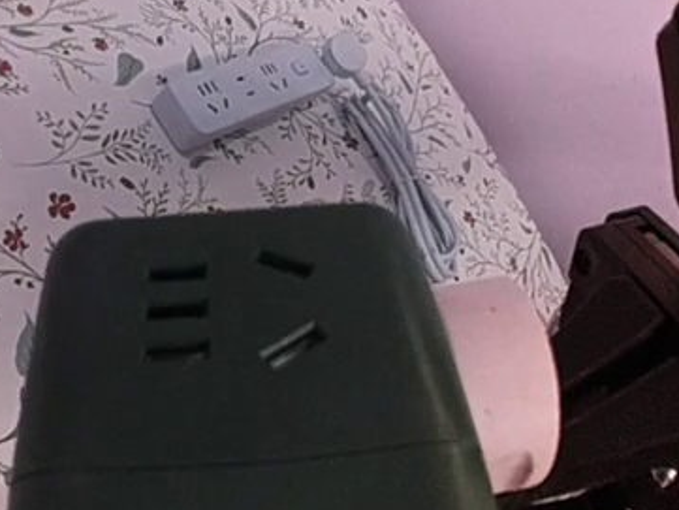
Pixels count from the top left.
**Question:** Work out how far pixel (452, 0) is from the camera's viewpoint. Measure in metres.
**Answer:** 0.768 metres

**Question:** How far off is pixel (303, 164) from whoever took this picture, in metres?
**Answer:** 0.482 metres

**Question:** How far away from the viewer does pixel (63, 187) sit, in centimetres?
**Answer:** 32.5 centimetres

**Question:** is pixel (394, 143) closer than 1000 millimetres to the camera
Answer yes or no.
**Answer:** Yes

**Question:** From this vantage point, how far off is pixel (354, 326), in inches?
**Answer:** 3.2 inches

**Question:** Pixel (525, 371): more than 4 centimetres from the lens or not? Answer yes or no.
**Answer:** Yes

